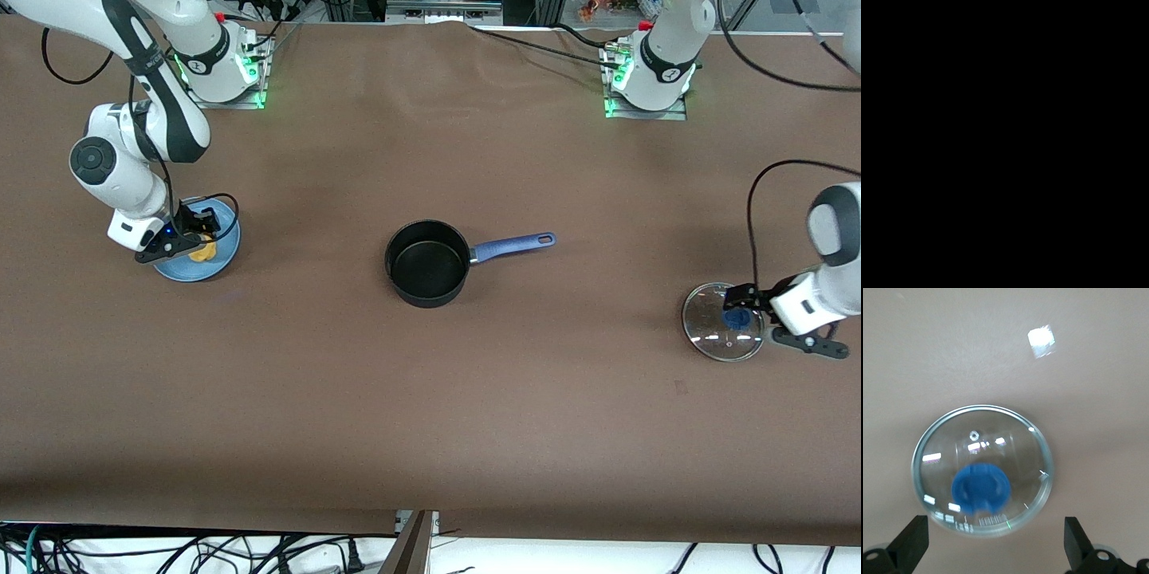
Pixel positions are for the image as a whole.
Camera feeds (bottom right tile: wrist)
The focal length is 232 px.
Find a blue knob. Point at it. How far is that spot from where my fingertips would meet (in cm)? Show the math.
Where the fingertips would meet: at (997, 520), depth ≈ 16.4 cm
Blue knob: at (980, 488), depth ≈ 23.5 cm
Ahead = object depth - fingertip depth = 23.5 - 16.4 = 7.1 cm
Right of the fingertips ≈ -2.2 cm
Down from the fingertips ≈ -0.7 cm
Distance = √(ahead² + right² + down²) = √(7.1² + (-2.2)² + (-0.7)²) = 7.5 cm
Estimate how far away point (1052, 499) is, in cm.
30.4
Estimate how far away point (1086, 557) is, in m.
0.109
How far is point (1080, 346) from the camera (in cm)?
26.9
